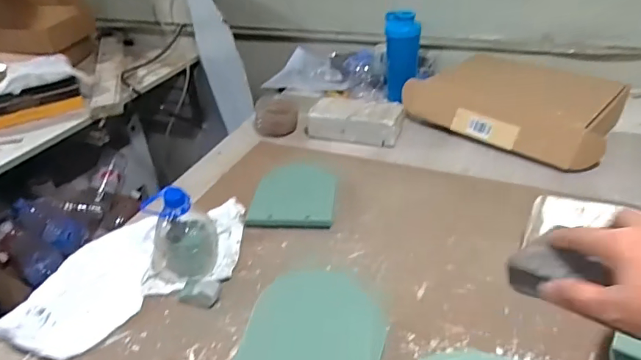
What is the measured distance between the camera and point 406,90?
3.762ft

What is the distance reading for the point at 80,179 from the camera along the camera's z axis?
70.98 inches

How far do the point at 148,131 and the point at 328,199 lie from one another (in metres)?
1.45

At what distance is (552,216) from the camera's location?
0.65 meters

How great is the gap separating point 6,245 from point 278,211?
3.893ft

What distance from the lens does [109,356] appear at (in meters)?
0.62

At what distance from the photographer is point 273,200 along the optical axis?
0.83 metres

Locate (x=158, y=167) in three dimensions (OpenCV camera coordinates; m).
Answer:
(-0.710, -0.056, 2.059)

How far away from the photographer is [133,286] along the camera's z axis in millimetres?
707

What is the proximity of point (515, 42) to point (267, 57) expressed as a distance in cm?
78.1

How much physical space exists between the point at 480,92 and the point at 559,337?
0.59m

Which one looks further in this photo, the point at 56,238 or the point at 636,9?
the point at 56,238

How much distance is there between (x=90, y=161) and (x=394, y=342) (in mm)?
1564

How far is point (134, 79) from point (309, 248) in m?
1.14

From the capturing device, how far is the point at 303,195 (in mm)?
813

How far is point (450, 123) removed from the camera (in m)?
1.06

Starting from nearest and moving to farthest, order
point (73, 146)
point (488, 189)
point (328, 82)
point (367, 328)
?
1. point (367, 328)
2. point (488, 189)
3. point (328, 82)
4. point (73, 146)

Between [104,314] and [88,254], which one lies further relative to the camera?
[88,254]

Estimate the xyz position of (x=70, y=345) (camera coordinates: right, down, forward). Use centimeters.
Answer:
(-33.5, 22.2, 63.1)

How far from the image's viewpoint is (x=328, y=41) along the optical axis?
1.58 m

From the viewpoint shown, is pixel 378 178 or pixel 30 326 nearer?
pixel 30 326

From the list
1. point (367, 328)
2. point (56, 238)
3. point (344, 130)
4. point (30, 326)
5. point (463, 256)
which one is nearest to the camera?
point (367, 328)

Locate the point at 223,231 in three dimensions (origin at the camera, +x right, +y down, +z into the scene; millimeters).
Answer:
(-163, 86, 791)
